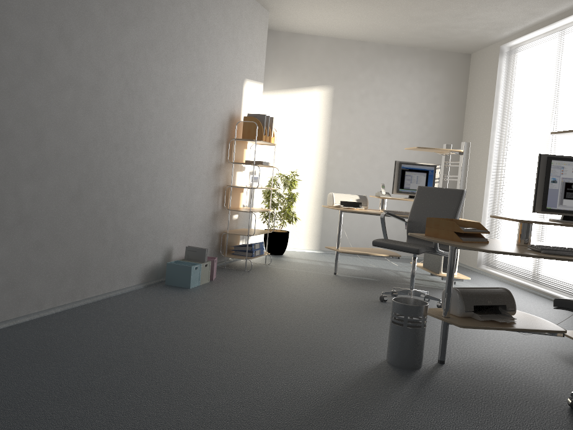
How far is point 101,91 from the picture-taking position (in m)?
3.87

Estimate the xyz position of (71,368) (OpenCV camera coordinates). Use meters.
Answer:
(-1.06, 0.76, 2.70)

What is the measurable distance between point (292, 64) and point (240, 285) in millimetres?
3723

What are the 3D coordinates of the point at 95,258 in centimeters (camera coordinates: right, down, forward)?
(-140, 31, 401)

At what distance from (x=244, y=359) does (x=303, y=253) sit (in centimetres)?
452

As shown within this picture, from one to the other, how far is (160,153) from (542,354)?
329 centimetres

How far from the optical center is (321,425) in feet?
7.64

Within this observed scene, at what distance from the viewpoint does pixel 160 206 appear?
188 inches

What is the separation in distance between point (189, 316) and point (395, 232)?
4.68 meters

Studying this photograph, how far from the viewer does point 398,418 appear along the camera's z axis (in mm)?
2468

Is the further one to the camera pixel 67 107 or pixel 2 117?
pixel 67 107

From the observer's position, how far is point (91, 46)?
12.2 feet

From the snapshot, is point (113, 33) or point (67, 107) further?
point (113, 33)

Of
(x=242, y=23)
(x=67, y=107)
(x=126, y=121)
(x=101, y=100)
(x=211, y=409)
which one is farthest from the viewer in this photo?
(x=242, y=23)

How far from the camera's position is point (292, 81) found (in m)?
7.53

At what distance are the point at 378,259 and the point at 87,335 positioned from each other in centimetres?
499

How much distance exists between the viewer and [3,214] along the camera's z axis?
3.17m

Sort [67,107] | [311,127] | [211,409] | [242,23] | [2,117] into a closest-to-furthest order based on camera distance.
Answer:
[211,409] → [2,117] → [67,107] → [242,23] → [311,127]

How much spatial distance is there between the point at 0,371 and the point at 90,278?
1.42 meters

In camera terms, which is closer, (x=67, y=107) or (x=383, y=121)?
(x=67, y=107)

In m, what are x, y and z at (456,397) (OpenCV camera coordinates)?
(0.85, 0.91, 2.78)

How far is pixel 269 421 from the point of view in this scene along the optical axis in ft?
7.63

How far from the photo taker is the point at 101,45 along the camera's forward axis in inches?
150
